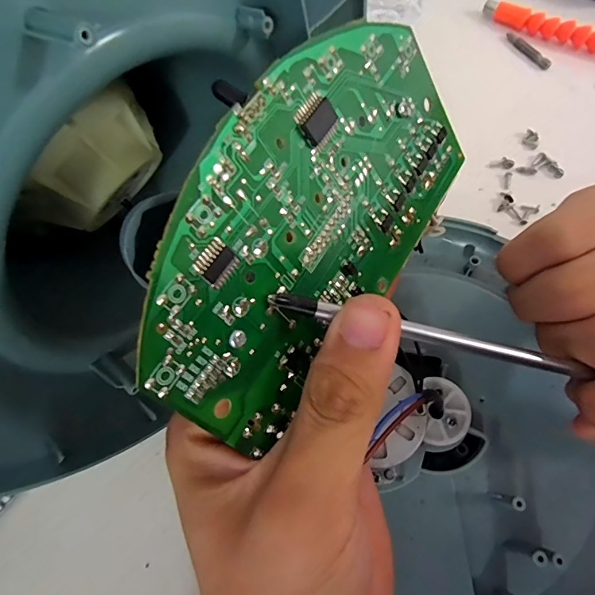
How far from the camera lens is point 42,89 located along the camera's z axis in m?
0.119

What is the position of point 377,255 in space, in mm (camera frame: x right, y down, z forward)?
(29, -15, 145)

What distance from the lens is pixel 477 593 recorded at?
0.598 ft

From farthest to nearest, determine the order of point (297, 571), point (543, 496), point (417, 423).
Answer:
point (543, 496), point (417, 423), point (297, 571)

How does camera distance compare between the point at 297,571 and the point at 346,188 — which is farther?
the point at 346,188

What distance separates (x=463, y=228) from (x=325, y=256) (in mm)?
166

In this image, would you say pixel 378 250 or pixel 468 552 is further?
pixel 468 552

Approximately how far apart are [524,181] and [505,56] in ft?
0.444

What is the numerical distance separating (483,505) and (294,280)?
163mm

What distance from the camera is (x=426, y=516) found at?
0.195 m

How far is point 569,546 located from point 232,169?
0.775ft

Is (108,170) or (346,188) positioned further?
(108,170)

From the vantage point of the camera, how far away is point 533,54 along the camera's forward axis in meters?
0.339

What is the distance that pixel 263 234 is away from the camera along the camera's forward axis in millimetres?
112

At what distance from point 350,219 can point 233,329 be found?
0.055 m

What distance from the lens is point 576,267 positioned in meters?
0.128

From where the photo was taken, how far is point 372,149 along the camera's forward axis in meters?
0.136

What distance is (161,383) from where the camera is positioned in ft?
0.318

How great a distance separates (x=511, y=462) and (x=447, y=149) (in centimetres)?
15.9

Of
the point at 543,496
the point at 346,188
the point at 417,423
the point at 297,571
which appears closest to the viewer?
the point at 297,571

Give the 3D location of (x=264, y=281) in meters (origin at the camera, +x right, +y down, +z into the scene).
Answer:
(-0.009, -0.004, 0.114)

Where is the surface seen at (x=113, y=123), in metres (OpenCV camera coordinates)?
(-0.085, -0.080, 0.186)

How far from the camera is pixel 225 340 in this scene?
108 millimetres
